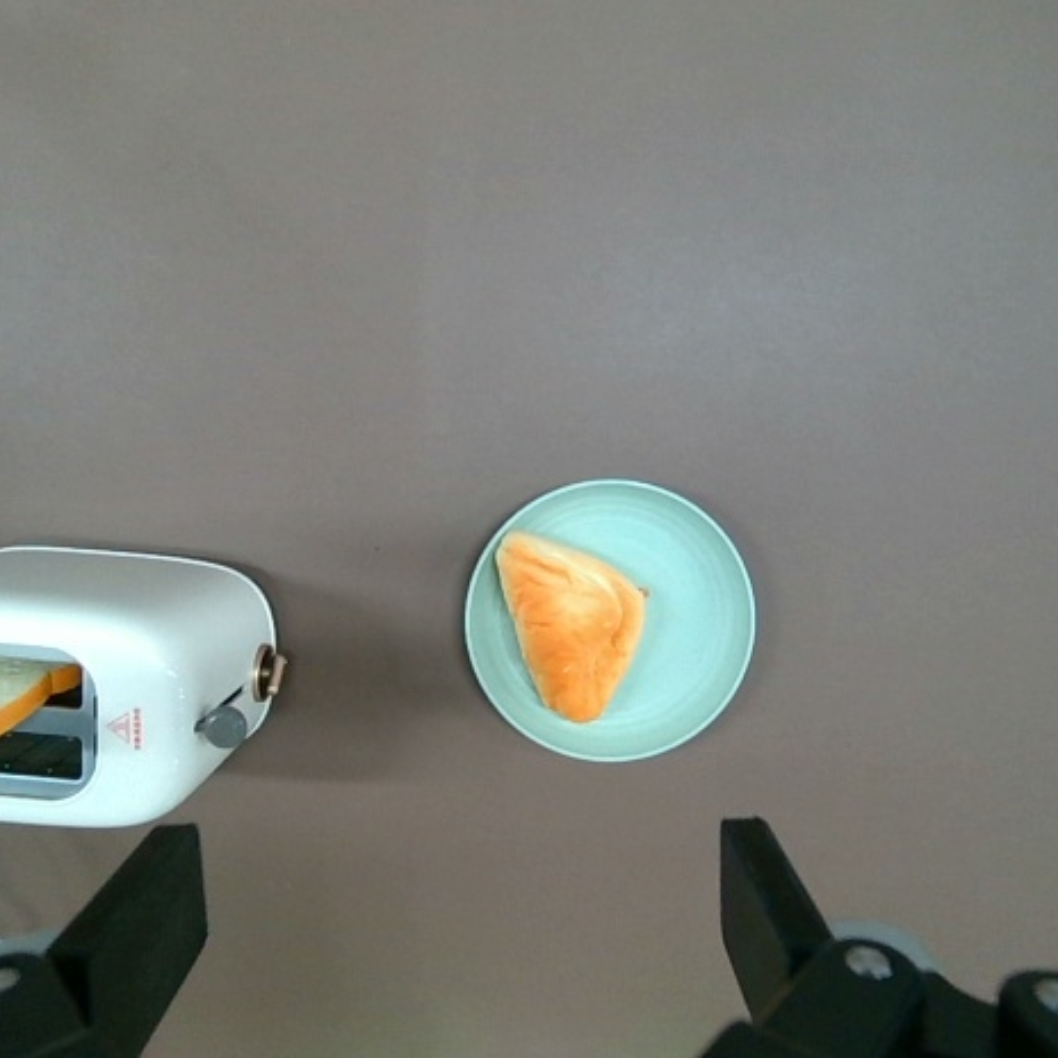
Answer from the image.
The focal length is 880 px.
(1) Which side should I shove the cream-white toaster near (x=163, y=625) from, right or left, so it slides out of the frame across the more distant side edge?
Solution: left
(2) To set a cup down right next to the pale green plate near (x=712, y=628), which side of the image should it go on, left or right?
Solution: right
